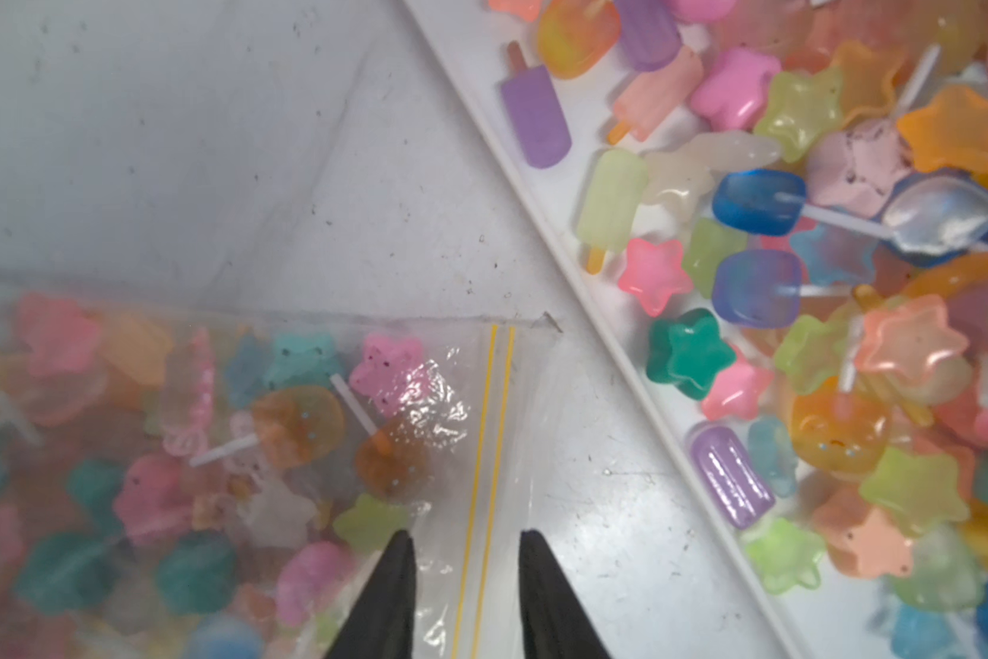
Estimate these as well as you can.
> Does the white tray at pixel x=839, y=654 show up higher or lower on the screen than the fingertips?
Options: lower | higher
lower
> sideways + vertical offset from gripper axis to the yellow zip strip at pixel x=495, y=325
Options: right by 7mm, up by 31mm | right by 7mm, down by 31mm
right by 7mm, up by 31mm
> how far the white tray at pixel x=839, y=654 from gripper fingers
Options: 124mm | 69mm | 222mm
124mm
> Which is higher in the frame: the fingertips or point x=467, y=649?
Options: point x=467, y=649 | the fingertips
the fingertips
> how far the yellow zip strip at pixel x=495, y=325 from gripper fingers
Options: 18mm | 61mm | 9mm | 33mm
61mm
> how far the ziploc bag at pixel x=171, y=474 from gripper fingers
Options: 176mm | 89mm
89mm
